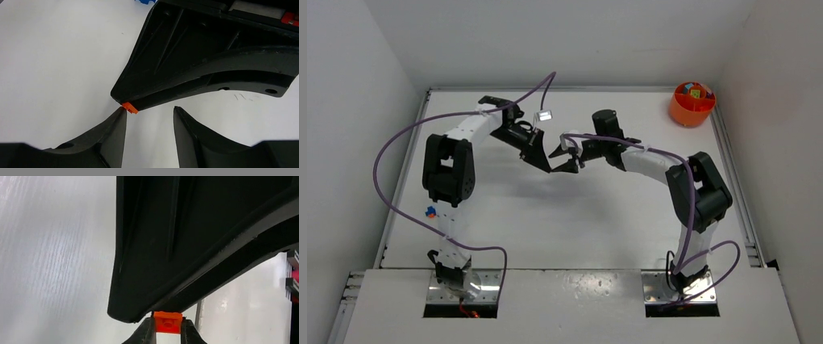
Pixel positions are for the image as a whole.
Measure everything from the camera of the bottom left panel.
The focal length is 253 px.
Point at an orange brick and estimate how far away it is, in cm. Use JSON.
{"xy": [167, 323], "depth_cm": 14.4}
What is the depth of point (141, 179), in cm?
10.1
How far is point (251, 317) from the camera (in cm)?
62.2
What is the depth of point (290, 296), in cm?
93.0
